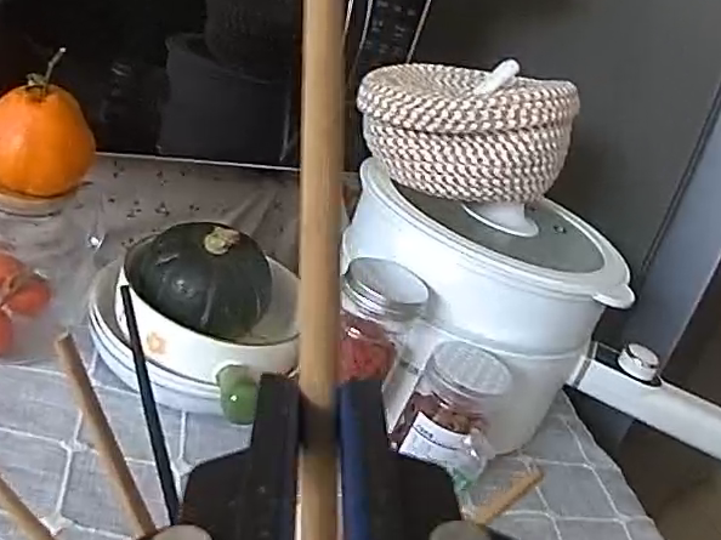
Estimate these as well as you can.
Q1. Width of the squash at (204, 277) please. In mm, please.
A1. About 105 millimetres across.

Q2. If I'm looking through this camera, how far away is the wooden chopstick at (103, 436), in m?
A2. 0.242 metres or so.

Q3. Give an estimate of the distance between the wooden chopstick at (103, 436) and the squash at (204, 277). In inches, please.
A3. I'd say 10.8 inches.

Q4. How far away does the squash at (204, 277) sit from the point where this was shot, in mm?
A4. Maybe 516 millimetres.

